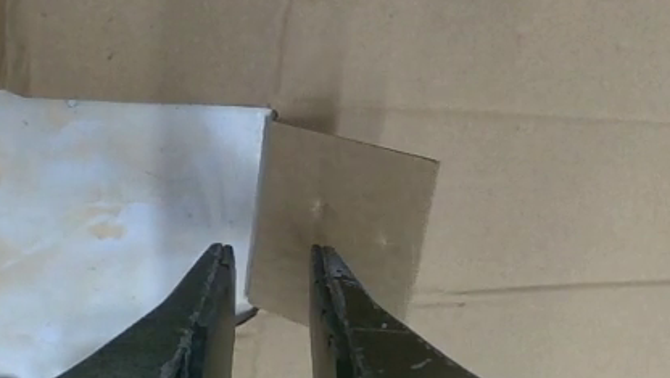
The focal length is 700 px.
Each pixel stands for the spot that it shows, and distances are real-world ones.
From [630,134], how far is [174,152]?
12.3 cm

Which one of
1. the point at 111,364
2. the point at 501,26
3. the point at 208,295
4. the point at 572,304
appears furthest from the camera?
the point at 572,304

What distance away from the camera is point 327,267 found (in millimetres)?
127

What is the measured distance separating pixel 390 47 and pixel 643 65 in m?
0.074

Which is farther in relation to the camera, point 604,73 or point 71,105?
point 604,73

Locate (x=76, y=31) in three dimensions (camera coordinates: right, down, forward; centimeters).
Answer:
(-4.9, -3.0, 12.7)

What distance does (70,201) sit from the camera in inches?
5.52

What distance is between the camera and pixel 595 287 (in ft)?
0.694

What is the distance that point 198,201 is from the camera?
15.2cm

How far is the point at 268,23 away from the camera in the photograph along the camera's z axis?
0.142 metres

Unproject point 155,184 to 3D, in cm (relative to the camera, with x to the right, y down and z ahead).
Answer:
(-3.9, -0.1, 14.6)

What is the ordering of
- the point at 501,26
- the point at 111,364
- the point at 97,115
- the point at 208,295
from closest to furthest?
the point at 111,364
the point at 208,295
the point at 97,115
the point at 501,26

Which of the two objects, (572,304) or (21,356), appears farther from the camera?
(572,304)

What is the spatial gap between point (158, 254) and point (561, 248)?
0.112m

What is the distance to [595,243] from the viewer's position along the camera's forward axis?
0.671ft

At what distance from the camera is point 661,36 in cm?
18.5

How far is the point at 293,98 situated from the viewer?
15.1 cm

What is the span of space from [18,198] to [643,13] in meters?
0.154

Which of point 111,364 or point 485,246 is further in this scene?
point 485,246

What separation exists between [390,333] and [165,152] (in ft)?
0.230

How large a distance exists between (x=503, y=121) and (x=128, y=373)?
4.81 inches

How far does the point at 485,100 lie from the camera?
17.1cm

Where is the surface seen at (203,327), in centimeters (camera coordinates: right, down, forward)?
(-2.0, 2.1, 10.6)
